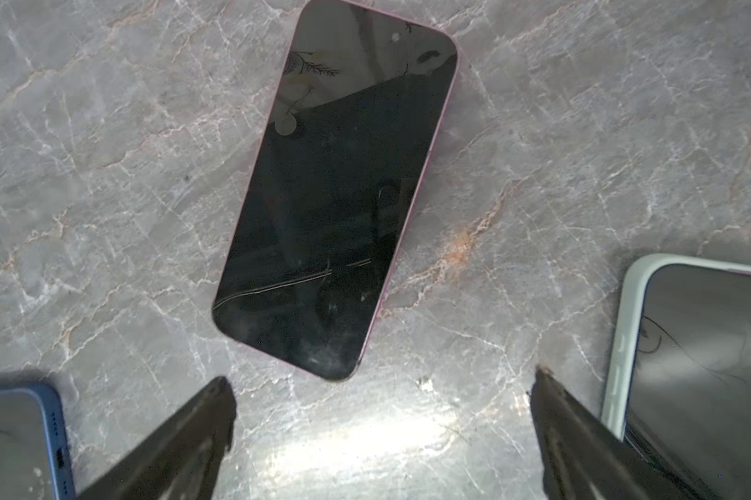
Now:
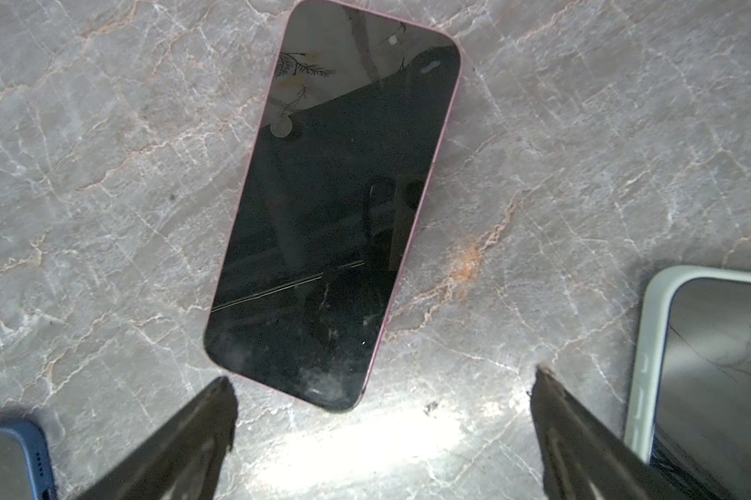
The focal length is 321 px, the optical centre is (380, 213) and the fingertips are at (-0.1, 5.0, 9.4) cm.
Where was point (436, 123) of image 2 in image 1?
[434, 119]
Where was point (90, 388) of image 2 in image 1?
[104, 355]
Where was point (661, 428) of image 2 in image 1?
[635, 411]
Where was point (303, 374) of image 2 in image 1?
[303, 345]
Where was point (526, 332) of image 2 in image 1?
[513, 312]
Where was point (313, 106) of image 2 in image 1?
[318, 105]
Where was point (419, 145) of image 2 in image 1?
[419, 145]
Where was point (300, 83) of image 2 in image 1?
[306, 82]
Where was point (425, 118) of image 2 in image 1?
[424, 118]
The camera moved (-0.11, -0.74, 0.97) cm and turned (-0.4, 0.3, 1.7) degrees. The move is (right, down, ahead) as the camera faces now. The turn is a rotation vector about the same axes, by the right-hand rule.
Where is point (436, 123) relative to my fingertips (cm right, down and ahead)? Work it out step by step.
In image 1: (434, 119)
Lens distortion: small, but non-square pixels can throw off triangulation
Depth by eye ≈ 12.1 cm
Right of the camera ≈ 2.1 cm
Down from the camera ≈ -3.2 cm
From the fingertips = (right, down, depth) − fingertips = (2.1, -3.2, 12.1) − (-0.1, 5.0, 9.4) = (2.2, -8.2, 2.7) cm
Between the fingers? no
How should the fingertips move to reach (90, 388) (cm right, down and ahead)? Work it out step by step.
In image 1: (104, 355)
Lens distortion: small
Without the rotation = (104, 355) rotated by (0.4, -0.3, -1.7) degrees = (106, 361)
Parallax in y = 361 − 388 = -27 px
Pixels from centre = 361 − 213 = 148 px
Depth = (focal length × move down − pixels from centre × move ahead) ÷ parallax = (321 × (-0.74) − 148 × 0.97) ÷ (-27) = (-237.54 − 143.56) ÷ (-27) = -381.1 ÷ (-27) = 14.1 cm
Right of the camera ≈ -12.8 cm
Down from the camera ≈ 7.3 cm
From the fingertips = (right, down, depth) − fingertips = (-12.8, 7.3, 14.1) − (-0.1, 5.0, 9.4) = (-12.7, 2.3, 4.7) cm
Between the fingers? no
